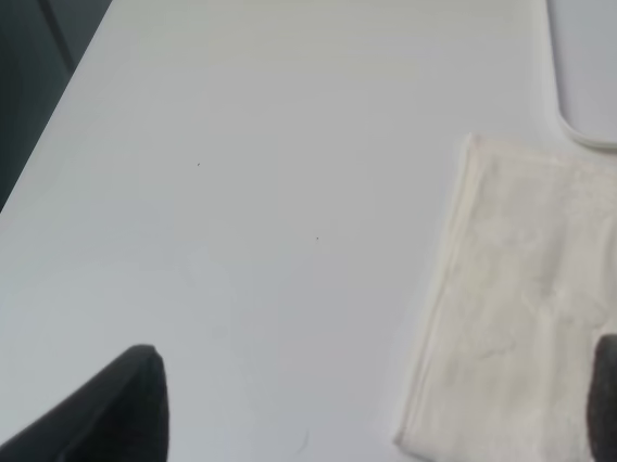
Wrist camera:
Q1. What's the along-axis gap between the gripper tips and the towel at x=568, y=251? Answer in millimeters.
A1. 300 mm

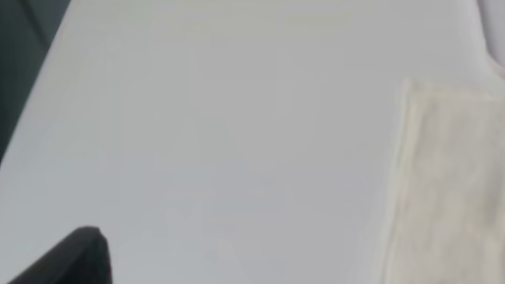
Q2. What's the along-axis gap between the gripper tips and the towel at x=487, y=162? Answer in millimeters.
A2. 322 mm

